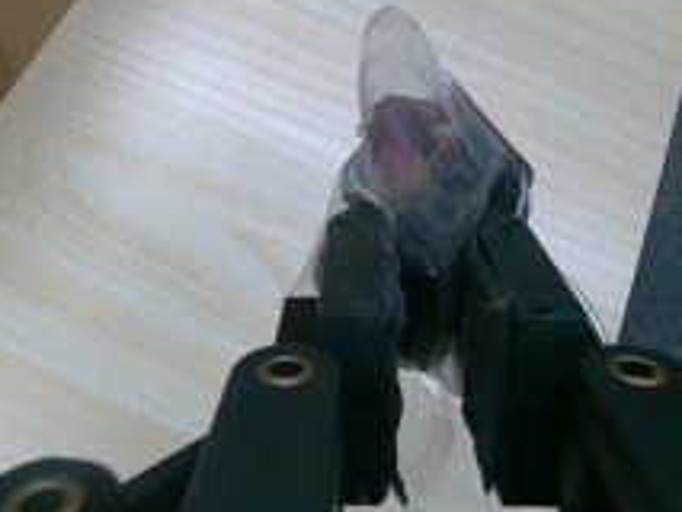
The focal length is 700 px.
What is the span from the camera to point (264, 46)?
27.9 centimetres

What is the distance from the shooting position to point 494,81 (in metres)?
0.29

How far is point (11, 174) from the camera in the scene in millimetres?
249

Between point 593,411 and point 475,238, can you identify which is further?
point 475,238

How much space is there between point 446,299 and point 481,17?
0.771ft

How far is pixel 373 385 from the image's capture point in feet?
0.26

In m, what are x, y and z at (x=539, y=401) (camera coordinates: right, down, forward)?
(0.022, 0.016, 0.078)

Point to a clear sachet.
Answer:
(411, 136)

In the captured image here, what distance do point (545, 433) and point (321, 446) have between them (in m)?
0.03

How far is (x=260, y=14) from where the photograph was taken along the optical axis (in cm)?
28.4

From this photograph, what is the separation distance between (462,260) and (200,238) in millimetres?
169

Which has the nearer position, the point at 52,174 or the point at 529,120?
the point at 52,174

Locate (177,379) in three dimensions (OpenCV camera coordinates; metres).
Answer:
(-0.054, 0.040, 0.234)

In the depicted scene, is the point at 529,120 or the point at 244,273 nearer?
the point at 244,273

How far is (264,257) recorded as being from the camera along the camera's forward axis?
0.824 ft

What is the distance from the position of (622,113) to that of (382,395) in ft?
0.83

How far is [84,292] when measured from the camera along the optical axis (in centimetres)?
24.0

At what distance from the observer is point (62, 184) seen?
0.822 ft
